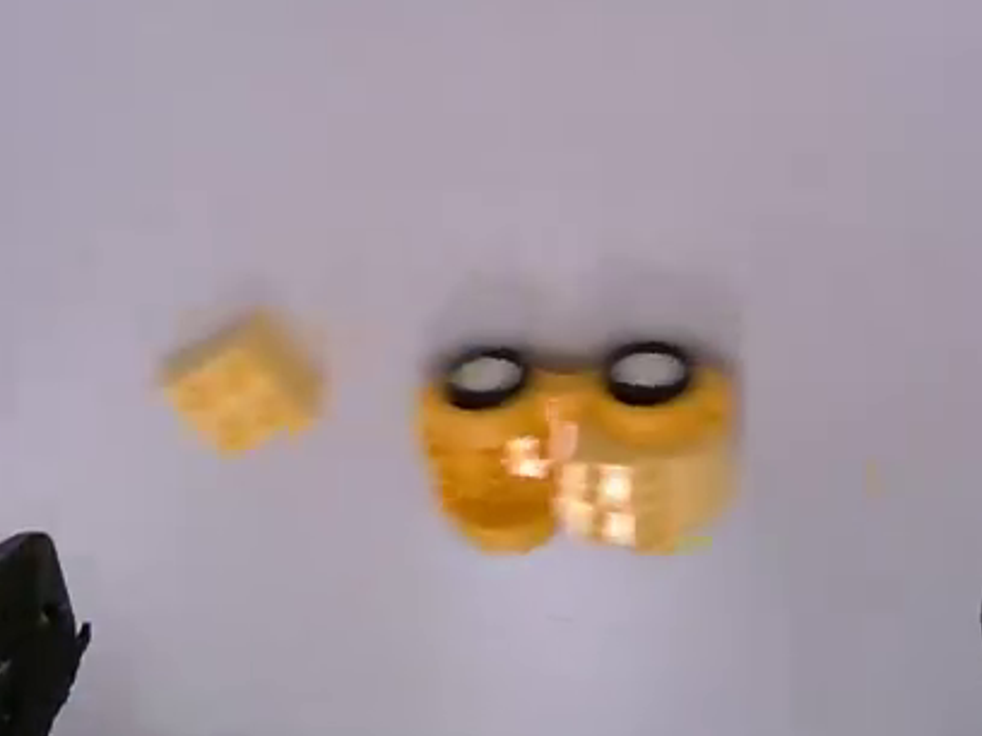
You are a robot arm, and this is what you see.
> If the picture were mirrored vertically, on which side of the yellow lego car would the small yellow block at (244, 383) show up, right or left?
Left.
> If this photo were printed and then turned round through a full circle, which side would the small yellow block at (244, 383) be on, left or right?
Left.
